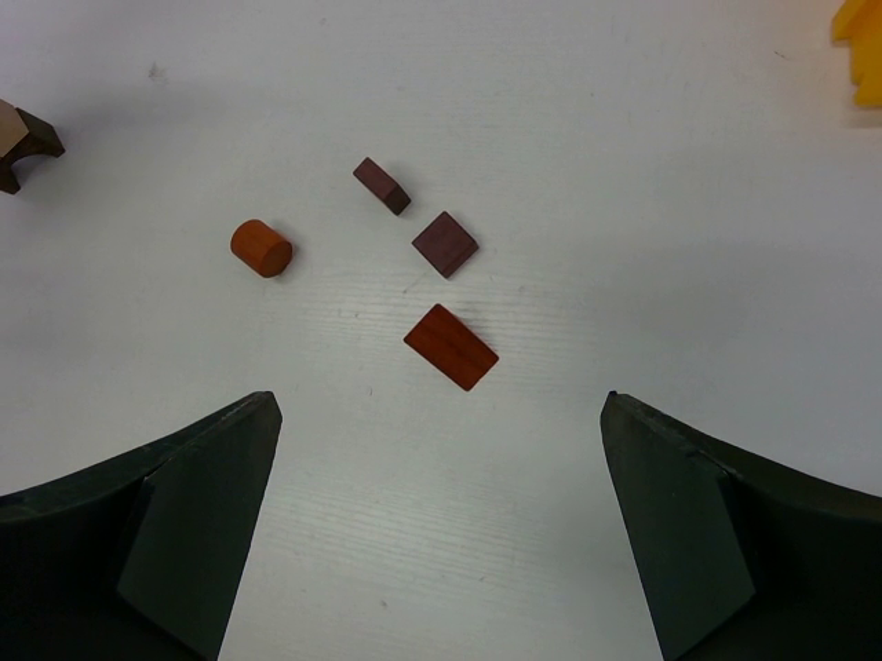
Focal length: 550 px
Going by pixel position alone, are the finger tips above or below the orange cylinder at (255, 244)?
below
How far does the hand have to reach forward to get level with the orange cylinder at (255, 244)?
7.3 inches
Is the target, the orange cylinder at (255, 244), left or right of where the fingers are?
left
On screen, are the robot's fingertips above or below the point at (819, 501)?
above
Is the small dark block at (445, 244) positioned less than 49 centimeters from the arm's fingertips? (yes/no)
yes
